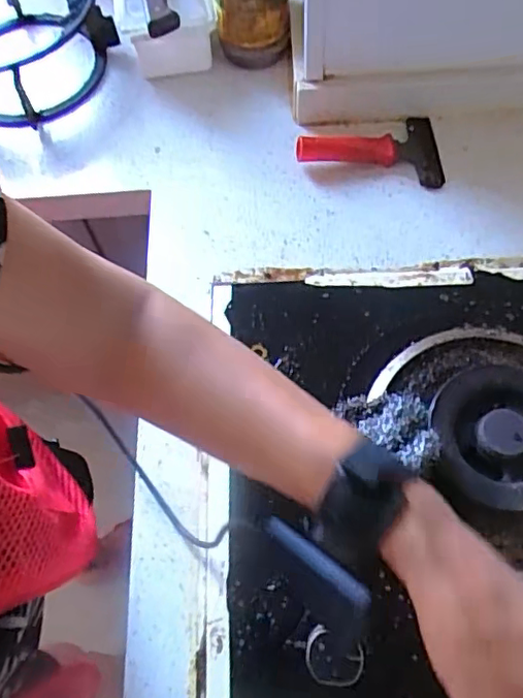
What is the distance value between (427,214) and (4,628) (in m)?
0.527

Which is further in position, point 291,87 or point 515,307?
point 291,87

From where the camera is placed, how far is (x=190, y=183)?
0.657 meters

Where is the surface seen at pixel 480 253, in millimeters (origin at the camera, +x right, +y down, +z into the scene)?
(222, -97, 599)

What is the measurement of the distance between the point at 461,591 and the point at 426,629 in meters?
0.027

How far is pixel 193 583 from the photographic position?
1.590 feet

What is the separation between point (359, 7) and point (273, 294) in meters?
0.524

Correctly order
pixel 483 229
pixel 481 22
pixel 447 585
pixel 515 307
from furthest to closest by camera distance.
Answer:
1. pixel 481 22
2. pixel 483 229
3. pixel 515 307
4. pixel 447 585

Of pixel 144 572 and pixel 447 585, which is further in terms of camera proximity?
pixel 144 572

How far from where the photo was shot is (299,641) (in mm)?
457

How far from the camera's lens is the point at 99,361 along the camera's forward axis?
31.3 cm

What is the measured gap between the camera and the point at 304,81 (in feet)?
2.091

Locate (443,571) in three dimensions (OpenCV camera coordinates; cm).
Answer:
(8.2, 10.0, 26.9)

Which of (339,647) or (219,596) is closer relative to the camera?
(339,647)

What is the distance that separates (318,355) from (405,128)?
30.2 centimetres

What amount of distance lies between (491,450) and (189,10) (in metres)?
0.568

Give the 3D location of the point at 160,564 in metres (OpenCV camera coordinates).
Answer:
(-0.083, 0.176, 0.494)

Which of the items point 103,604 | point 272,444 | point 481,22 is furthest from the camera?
point 103,604

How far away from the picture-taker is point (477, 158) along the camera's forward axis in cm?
65.5

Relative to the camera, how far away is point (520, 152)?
0.659 metres

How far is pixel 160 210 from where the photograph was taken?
2.129ft

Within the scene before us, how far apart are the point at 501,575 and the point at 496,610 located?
0.020 m

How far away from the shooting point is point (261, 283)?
1.948ft
